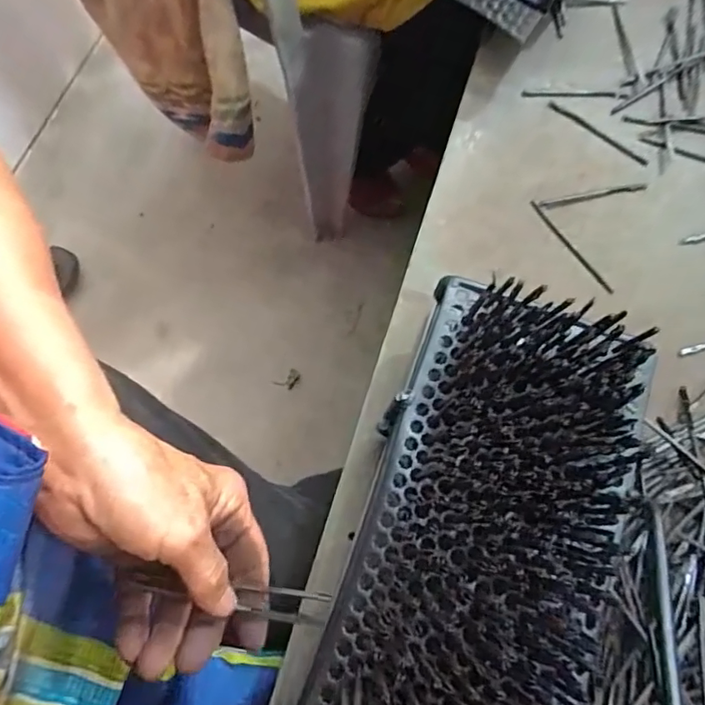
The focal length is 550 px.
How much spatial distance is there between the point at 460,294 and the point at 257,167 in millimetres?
855

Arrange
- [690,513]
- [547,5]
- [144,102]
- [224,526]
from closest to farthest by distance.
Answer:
[224,526], [690,513], [547,5], [144,102]

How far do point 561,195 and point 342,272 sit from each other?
2.101ft

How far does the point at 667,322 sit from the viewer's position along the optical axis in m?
0.454

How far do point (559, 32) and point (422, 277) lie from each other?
0.280m

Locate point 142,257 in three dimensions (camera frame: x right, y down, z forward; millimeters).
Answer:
(-456, -206, 1199)

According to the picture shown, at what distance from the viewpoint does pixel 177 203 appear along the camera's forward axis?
1.186 m

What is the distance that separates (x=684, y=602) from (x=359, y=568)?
238 mm

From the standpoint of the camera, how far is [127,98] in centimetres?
111.1

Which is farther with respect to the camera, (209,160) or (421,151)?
(209,160)

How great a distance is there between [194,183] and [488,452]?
102.1cm

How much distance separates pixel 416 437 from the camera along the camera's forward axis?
33.9cm

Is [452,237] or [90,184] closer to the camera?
[452,237]

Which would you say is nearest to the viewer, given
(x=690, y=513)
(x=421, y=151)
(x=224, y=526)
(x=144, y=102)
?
(x=224, y=526)

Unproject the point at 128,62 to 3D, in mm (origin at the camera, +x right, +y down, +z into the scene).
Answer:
(-303, -392, 747)

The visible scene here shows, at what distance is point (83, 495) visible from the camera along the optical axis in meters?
0.243

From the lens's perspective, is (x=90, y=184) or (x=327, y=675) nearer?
(x=327, y=675)

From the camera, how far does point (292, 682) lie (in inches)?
14.45

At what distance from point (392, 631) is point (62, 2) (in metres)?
1.167

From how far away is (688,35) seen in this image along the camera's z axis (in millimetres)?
529

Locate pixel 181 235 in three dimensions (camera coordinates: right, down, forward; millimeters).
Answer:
(-368, -252, 1185)

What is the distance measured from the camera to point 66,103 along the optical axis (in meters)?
1.124

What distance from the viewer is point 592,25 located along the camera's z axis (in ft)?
1.732
